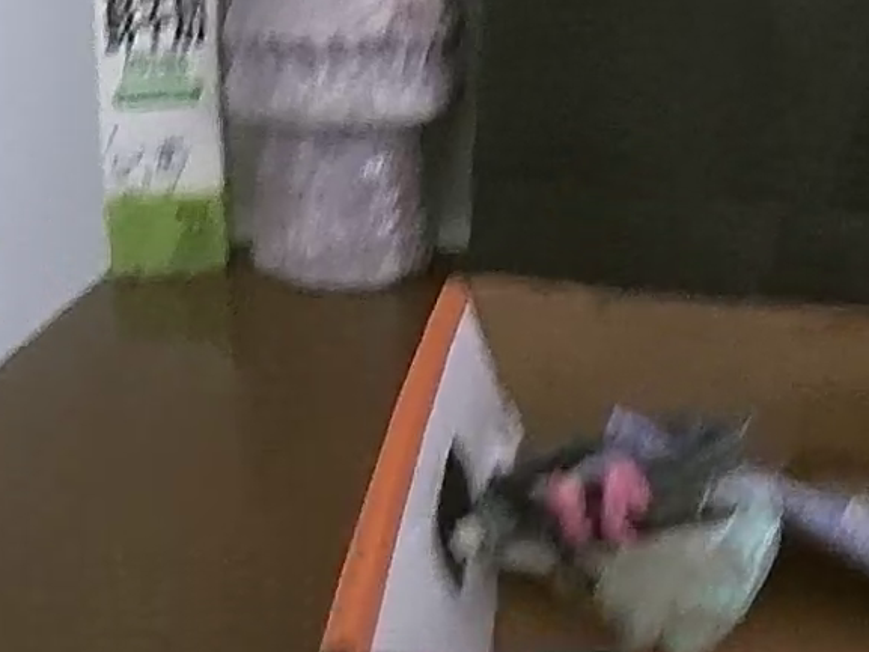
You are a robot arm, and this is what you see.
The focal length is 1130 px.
<question>If the brown worktop near (6, 541) is going to bump into the pale green pouch near (699, 563) by moving sideways, it has to move which way in the picture, right or left?
[A] right
[B] left</question>
<answer>A</answer>
<question>If the pale green pouch near (699, 563) tows the brown worktop near (6, 541) behind it, which way is the pair heading in the image, right or left?
[A] right
[B] left</question>
<answer>A</answer>
<question>Which side edge of the image is the milk carton near (164, 89) close to, left or right?
[A] right
[B] left</question>
<answer>B</answer>
<question>Were the photo printed and hung upside down on a wall, which of the pale green pouch near (699, 563) or the patterned vase near (341, 67) would be seen nearer the floor?
[A] the pale green pouch
[B] the patterned vase</question>
<answer>B</answer>
<question>Gust hitting the milk carton near (164, 89) on its outward-facing side: would it move left or right in the photo?
[A] right
[B] left</question>
<answer>A</answer>
